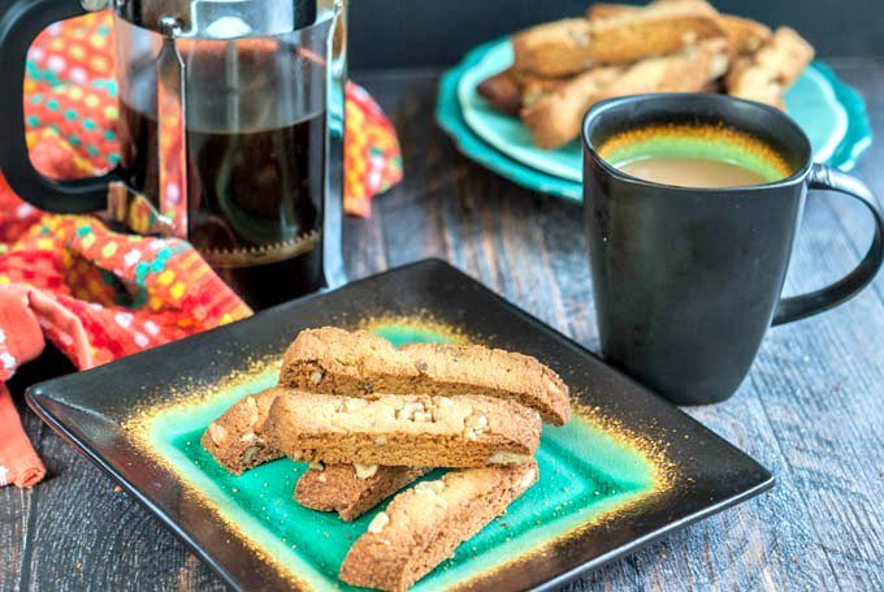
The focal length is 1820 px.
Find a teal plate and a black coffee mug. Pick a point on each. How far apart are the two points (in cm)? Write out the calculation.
Teal plate: pixel (566, 163), depth ≈ 84.8 cm
Black coffee mug: pixel (702, 250), depth ≈ 67.4 cm
Gap across the image ≈ 5.9 cm
Depth gap = 84.8 - 67.4 = 17.4 cm
Straight-line distance = √(gap across the image² + depth gap²) = √(5.9² + 17.4²) = 18.4 cm
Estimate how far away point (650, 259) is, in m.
0.68
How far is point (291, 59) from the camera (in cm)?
73.4
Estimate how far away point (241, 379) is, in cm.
69.5
